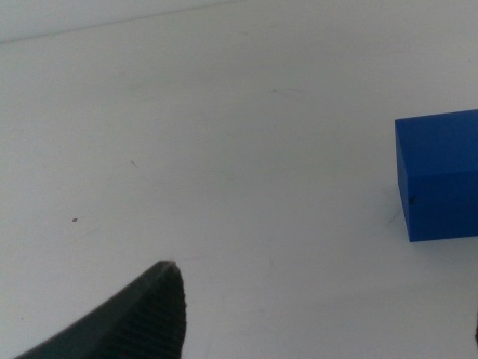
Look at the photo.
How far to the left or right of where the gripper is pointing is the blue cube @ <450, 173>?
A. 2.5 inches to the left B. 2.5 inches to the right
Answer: B.
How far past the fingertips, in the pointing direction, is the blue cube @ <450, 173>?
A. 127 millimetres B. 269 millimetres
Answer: A.
